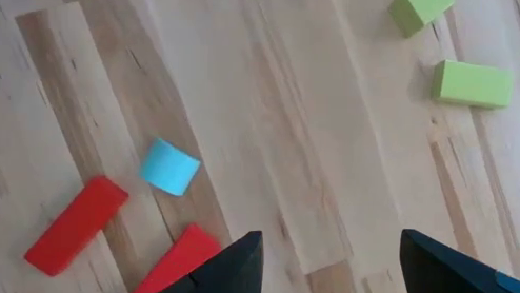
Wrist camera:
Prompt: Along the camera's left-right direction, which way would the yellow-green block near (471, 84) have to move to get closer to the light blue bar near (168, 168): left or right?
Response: Left

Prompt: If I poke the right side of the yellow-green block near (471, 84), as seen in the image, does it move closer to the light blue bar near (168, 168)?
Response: Yes

